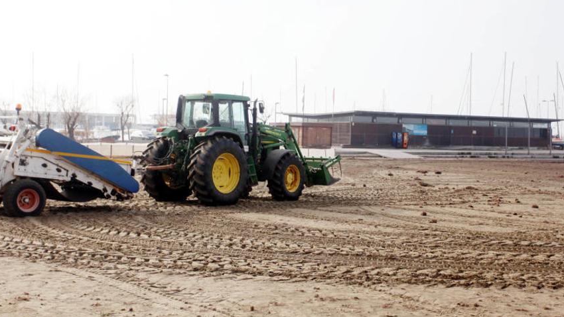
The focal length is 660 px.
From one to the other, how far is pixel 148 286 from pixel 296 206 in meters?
7.25

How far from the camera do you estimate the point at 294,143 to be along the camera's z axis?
15.9 meters

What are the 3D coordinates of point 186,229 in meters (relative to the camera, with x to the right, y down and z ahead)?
(-1.50, 1.13, 10.38)

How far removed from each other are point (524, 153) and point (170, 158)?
113 feet

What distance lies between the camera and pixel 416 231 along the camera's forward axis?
10518 mm

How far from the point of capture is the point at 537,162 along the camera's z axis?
3566 cm

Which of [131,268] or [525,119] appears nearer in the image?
[131,268]

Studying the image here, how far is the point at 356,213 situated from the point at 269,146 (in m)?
3.37

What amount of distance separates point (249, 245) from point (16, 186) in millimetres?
4482

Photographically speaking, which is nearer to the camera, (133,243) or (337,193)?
(133,243)

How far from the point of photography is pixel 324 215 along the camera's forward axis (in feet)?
40.6

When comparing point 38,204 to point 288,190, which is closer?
point 38,204

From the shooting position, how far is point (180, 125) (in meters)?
14.4

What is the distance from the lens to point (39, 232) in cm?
987

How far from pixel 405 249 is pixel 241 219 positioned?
12.0 feet

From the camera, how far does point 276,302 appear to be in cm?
622

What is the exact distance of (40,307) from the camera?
5.92m

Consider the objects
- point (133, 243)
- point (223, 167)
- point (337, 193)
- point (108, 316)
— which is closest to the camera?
point (108, 316)

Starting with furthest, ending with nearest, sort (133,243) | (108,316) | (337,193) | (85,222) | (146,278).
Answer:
(337,193) > (85,222) > (133,243) > (146,278) > (108,316)

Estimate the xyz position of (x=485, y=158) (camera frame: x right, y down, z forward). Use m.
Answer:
(12.15, -0.02, 39.41)

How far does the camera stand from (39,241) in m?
9.13

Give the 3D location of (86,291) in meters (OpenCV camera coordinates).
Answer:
(-1.94, 1.32, 6.51)

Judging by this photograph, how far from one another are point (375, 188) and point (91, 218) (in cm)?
910
